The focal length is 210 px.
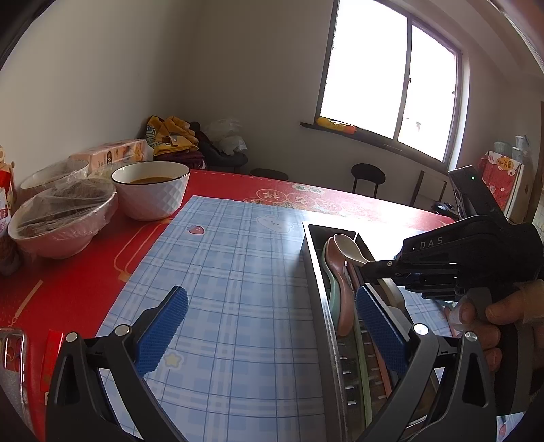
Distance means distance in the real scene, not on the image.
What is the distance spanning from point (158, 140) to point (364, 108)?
1.35 m

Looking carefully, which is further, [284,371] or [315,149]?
[315,149]

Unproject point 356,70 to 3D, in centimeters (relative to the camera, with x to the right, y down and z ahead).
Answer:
(61.3, -111.1, 109.6)

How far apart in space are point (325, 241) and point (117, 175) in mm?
375

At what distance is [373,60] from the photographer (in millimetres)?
1038

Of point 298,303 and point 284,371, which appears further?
point 298,303

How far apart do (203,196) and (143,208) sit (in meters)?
0.16

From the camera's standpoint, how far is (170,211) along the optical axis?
32.2 cm

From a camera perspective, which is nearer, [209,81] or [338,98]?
[209,81]

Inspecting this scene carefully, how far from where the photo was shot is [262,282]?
238 mm

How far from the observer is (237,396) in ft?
0.38

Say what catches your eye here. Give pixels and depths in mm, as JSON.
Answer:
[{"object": "pink spoon", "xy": [341, 282], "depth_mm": 221}, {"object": "cream spoon", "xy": [346, 246], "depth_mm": 272}, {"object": "stool", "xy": [367, 177], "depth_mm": 1248}, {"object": "snack box", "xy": [112, 155], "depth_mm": 441}]

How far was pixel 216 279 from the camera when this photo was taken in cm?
22.9

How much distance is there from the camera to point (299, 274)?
0.26 m

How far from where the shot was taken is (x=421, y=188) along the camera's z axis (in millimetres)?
1369

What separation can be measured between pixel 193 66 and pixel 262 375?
1464mm

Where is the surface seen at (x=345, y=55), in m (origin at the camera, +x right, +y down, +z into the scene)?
(0.535, -1.207, 1.041)

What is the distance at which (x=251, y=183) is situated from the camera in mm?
553
